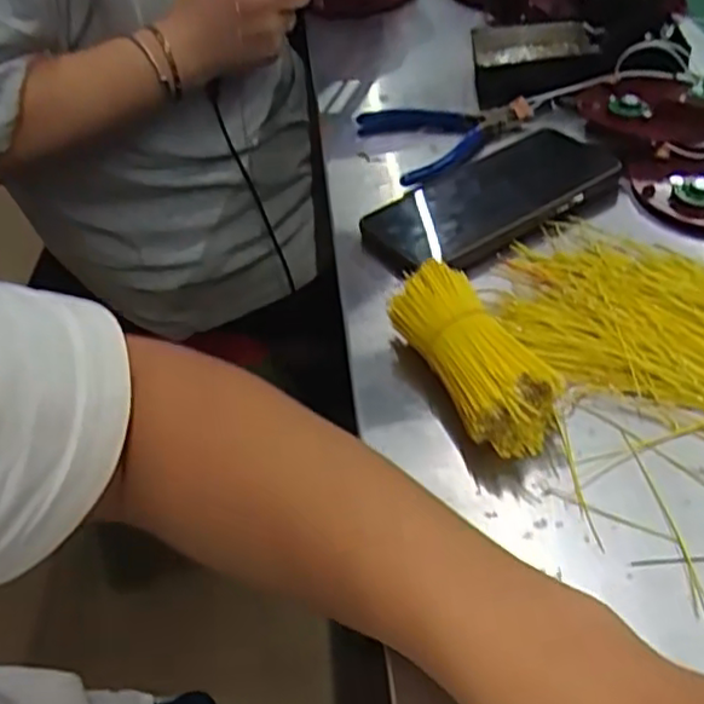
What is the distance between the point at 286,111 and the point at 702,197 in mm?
495

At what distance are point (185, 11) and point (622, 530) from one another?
0.556 metres

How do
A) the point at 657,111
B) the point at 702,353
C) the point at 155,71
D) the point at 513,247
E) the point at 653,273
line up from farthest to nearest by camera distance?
the point at 155,71, the point at 657,111, the point at 513,247, the point at 653,273, the point at 702,353

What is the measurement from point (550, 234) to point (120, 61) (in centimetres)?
40.1

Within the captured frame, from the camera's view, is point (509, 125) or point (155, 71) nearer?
point (509, 125)

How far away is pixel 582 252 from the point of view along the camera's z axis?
0.432 meters

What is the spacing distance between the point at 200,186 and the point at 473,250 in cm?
40.2

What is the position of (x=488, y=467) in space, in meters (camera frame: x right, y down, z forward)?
(0.066, 0.056, 0.355)

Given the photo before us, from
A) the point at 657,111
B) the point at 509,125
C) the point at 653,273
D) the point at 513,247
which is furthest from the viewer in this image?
the point at 509,125

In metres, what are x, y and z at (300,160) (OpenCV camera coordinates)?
(-0.050, -0.198, 0.807)

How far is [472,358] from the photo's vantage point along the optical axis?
35.2cm

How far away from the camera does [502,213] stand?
465mm

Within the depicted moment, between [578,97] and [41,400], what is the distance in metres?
0.457

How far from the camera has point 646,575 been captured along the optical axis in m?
0.291

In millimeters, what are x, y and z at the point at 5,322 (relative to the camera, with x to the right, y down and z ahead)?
(-119, -9, 274)

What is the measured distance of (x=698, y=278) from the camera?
0.394 meters

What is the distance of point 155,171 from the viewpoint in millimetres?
750

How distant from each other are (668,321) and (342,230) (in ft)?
1.934

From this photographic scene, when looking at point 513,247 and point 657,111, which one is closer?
point 513,247

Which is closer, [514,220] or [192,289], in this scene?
[514,220]

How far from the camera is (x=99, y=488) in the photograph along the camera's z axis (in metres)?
0.283

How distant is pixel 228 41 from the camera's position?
2.281ft

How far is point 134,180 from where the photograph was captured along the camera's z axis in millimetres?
751
